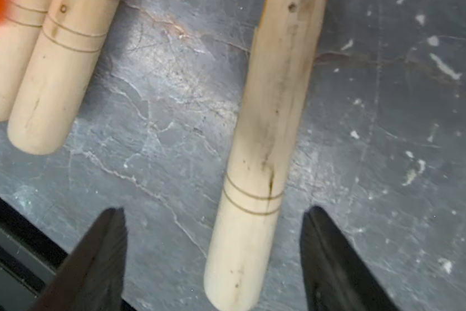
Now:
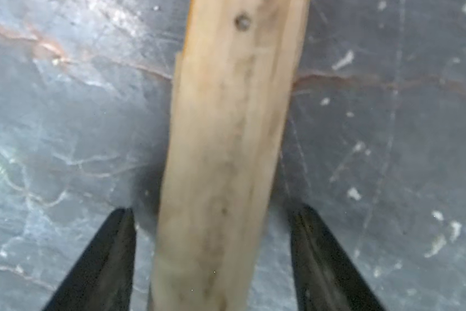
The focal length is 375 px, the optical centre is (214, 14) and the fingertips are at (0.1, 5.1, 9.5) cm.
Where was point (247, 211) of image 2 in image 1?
[289, 115]
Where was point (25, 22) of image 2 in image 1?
[167, 12]
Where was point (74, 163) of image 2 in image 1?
[181, 102]
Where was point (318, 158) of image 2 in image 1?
[332, 107]
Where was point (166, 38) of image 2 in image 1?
[246, 26]
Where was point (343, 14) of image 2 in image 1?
[346, 17]
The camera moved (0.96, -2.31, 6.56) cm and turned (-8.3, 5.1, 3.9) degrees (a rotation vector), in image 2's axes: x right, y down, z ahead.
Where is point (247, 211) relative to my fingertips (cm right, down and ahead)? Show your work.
Same point in image 1: (289, 115)
Lens distortion: small
Corrected for the turn = (289, 115) rotated by (8.3, -5.1, -3.9) degrees = (258, 54)
Disparity in y = 54 - 211 = -157 px
Pixels from centre = 54 - 14 = 40 px
Depth = (focal length · move down - pixels from centre · move ahead) / disparity = (375 · (-2.31) - 40 · 6.56) / (-157) = (-866.25 - 262.4) / (-157) = -1128.65 / (-157) = 7.2 cm
Right of the camera ≈ 0.6 cm
Down from the camera ≈ 3.5 cm
From the fingertips = (right, down, depth) - fingertips = (0.6, 3.5, 7.2) - (0.1, 5.1, 9.5) = (0.5, -1.6, -2.3) cm
Between the fingers? no
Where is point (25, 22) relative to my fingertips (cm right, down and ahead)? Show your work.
Same point in image 1: (167, 12)
Lens distortion: small
Corrected for the turn = (167, 12) rotated by (8.3, -5.1, -3.9) degrees = (130, -39)
Disparity in x = 130 - 25 = 105 px
Pixels from centre = 130 - 214 = -84 px
Depth = (focal length · move right - pixels from centre · move ahead) / disparity = (375 · 0.96 - (-84) · 6.56) / 105 = (360 - (-551.04)) / 105 = 911.04 / 105 = 8.7 cm
Right of the camera = (x - centre x) · depth / focal length = (25 - 214) · 8.7 / 375 = -4.4 cm
Down from the camera = (y - centre y) · depth / focal length = (22 - 14) · 8.7 / 375 = 0.2 cm
From the fingertips = (right, down, depth) - fingertips = (-4.4, 0.2, 8.7) - (0.1, 5.1, 9.5) = (-4.5, -4.9, -0.8) cm
Between the fingers? no
